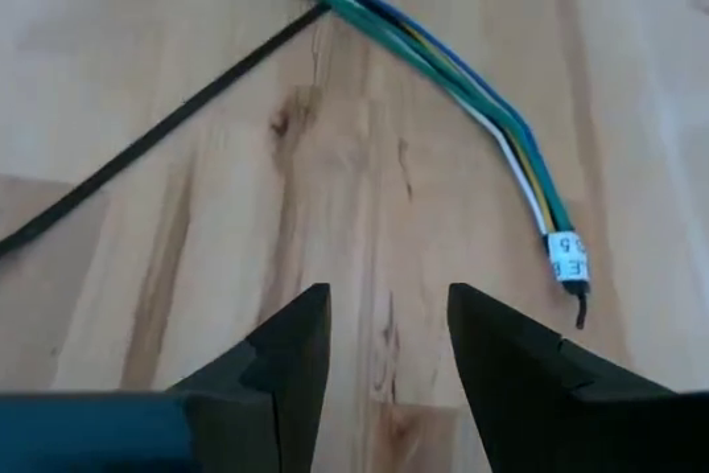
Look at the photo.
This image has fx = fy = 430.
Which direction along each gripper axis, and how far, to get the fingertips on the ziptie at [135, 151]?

8.4 cm to the left, 3.2 cm up, 4.9 cm forward

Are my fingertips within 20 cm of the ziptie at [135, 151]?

yep

